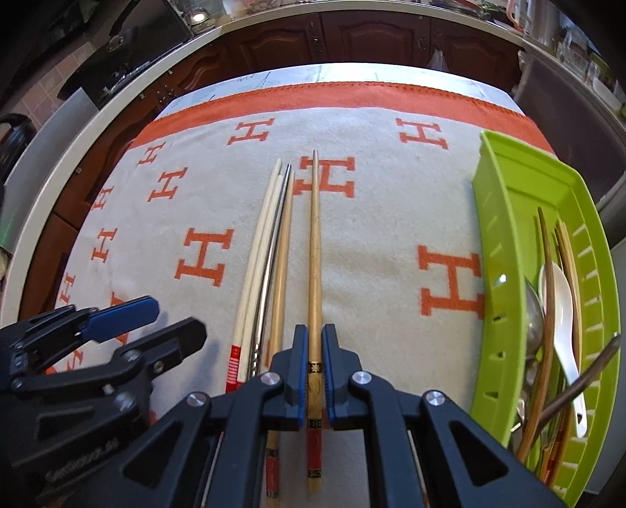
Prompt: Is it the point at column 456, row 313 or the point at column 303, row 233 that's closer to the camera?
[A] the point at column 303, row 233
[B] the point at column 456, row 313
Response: B

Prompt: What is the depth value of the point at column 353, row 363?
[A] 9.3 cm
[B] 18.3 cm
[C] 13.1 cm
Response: A

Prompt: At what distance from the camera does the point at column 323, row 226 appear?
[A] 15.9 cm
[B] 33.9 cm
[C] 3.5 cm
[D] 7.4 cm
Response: A

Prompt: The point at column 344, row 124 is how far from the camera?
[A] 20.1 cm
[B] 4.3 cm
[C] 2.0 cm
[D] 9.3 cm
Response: A

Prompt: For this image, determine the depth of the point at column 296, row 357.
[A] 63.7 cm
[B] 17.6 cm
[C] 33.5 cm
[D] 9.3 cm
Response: D

